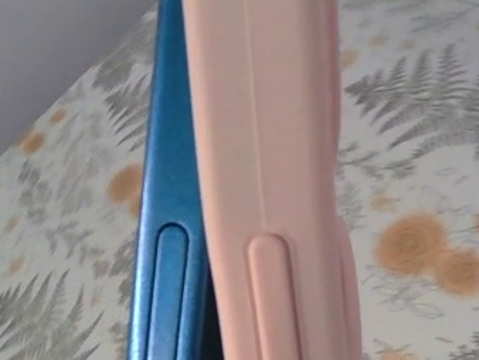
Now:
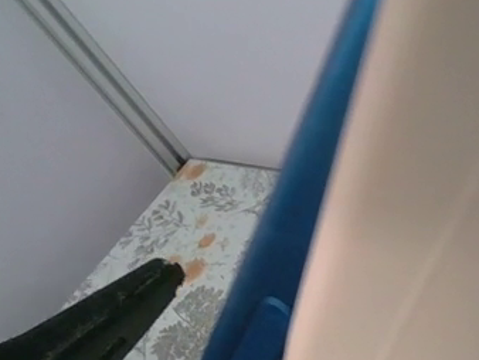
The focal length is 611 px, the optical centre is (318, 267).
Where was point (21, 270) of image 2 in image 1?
out of view
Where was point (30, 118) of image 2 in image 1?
out of view
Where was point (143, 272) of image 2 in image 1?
moved
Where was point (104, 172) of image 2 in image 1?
out of view
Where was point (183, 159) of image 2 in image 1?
out of view
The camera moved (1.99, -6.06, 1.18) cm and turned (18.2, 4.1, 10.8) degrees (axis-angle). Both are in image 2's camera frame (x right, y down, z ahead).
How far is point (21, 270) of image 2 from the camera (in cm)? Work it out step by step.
Match in image 1: out of view, so can't triangulate
Estimated depth ≈ 71.2 cm
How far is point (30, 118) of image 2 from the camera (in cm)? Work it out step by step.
Match in image 1: out of view, so can't triangulate
Estimated depth ≈ 68.5 cm
